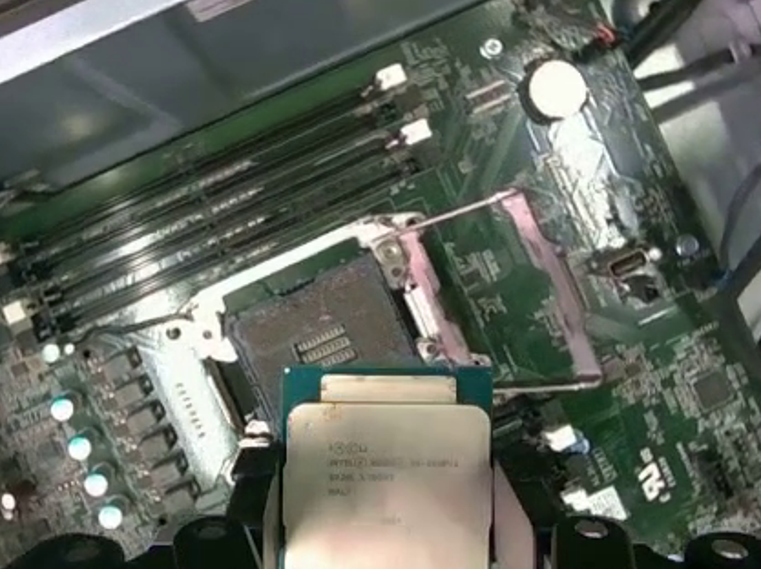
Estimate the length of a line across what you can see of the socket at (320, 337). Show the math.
True size ≈ 5.8 cm
Edge pixels: (247, 373), (393, 303)
Apparent size = √((393 − 247)² + (373 − 303)²) = 162 px
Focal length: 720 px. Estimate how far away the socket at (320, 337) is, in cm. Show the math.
Distance from the camera = focal length × true size ÷ apparent size = 720 × 5.8 ÷ 162 = 25.8 cm
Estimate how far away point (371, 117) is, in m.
0.257
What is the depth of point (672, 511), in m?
0.261
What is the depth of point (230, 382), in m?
0.258
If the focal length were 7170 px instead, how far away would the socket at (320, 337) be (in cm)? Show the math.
Distance from the camera = focal length × true size ÷ apparent size = 7170 × 5.8 ÷ 162 = 256.7 cm
